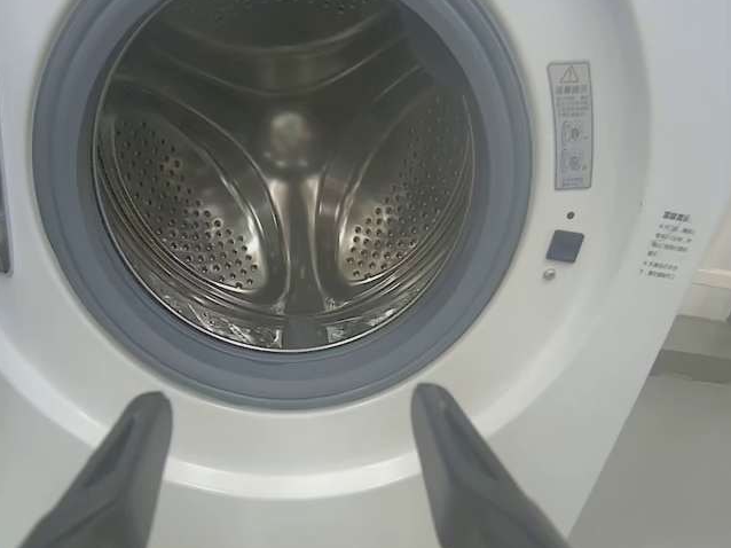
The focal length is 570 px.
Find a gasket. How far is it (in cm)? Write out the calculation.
Position in the image: (78, 248)
Endpoints: (31, 156), (533, 156)
Apparent span = 533 - 31 = 502 px
Real span: about 33.0 cm
Distance = focal length * real span / apparent span = 570 * 33.0 / 502 = 37.5 cm
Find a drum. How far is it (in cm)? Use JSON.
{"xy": [284, 155], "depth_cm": 40.1}
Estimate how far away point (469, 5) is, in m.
0.332
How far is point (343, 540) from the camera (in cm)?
51.0
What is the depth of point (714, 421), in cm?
117.5
